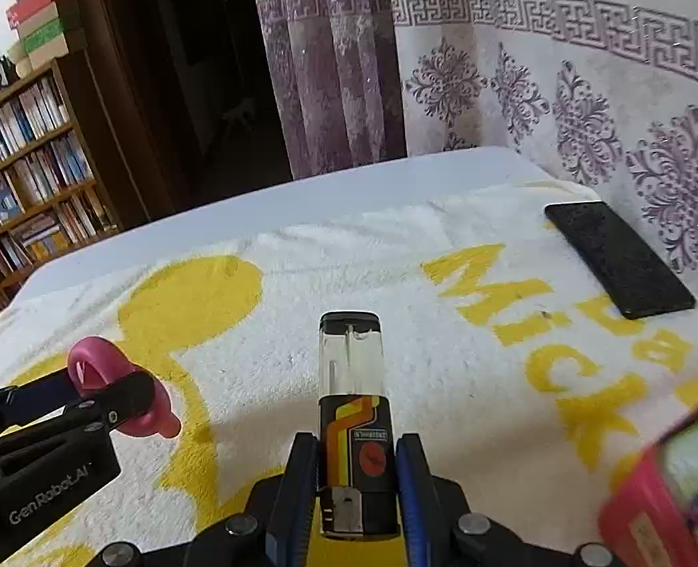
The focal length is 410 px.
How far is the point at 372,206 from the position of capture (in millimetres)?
440

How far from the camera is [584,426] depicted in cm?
18.5

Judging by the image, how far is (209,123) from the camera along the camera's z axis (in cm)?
292.5

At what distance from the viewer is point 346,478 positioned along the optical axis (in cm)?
10.3

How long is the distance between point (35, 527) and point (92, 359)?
0.105m

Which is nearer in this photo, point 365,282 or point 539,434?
point 539,434

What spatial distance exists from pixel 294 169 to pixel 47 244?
134.8cm

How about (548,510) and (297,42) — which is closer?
(548,510)

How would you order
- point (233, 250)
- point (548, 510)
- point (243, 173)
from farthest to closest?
point (243, 173) > point (233, 250) > point (548, 510)

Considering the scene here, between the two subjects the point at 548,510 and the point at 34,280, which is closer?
the point at 548,510

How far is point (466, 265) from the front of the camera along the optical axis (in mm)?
318

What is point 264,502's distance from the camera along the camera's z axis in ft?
0.266

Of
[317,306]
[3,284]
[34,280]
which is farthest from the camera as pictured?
[3,284]

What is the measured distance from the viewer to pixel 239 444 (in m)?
0.220

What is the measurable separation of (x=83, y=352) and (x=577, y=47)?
1.468 feet

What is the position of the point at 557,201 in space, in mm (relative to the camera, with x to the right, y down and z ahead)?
(213, -91, 383)

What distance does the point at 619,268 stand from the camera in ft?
0.921

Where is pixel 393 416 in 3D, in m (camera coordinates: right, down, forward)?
(0.025, 0.073, 0.218)

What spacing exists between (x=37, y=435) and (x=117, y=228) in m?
1.609

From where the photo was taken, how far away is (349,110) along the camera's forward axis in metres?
0.640

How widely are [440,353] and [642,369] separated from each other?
0.135 metres

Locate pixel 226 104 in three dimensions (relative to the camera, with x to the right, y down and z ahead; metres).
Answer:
(-1.024, -1.542, 3.155)

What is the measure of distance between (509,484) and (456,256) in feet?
0.658
